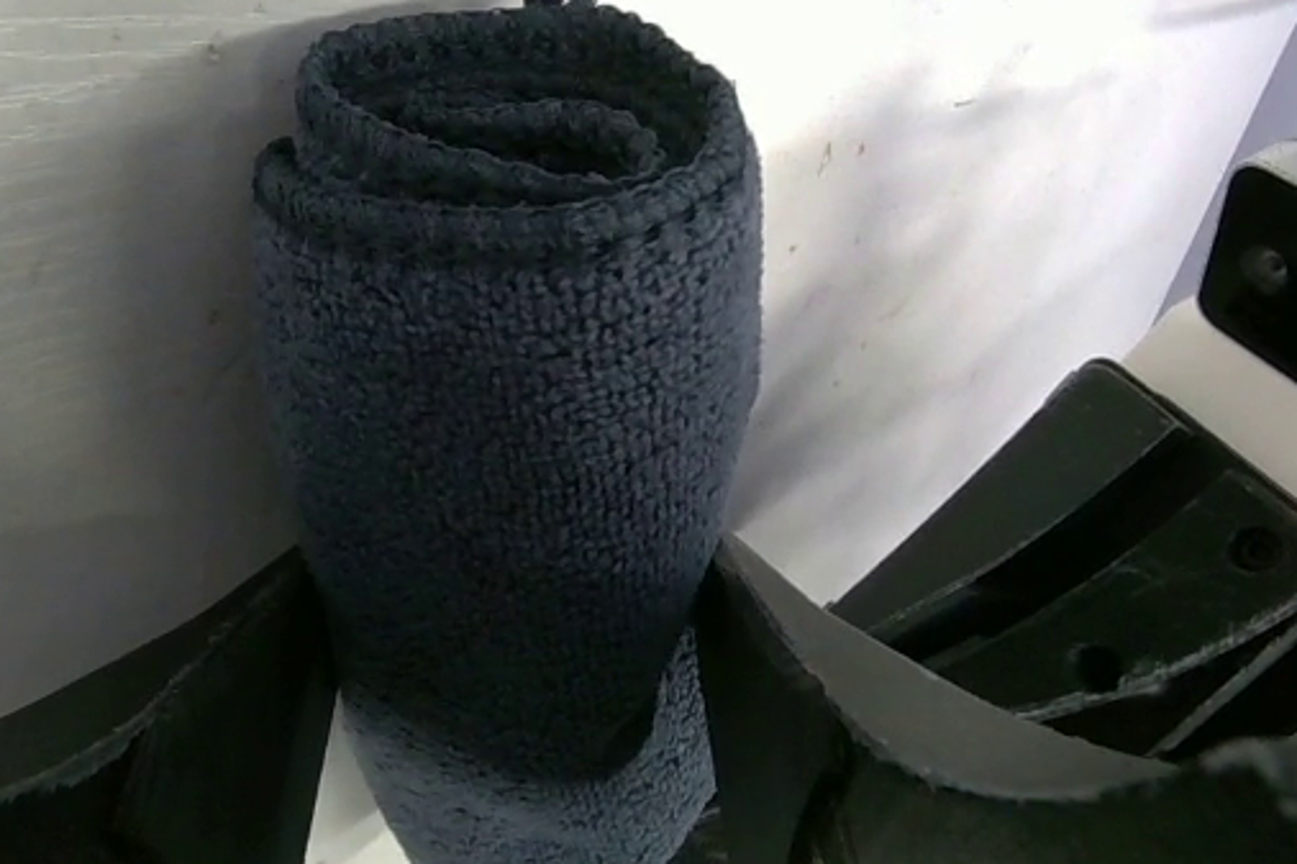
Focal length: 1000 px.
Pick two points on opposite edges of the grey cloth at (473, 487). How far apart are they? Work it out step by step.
Real size ≈ 4.7 cm
Edges: (293, 487), (726, 487)
Size in pixels = 726 − 293 = 433 px
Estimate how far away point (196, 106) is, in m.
0.104
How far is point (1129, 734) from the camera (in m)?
0.171
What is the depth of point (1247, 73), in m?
0.470
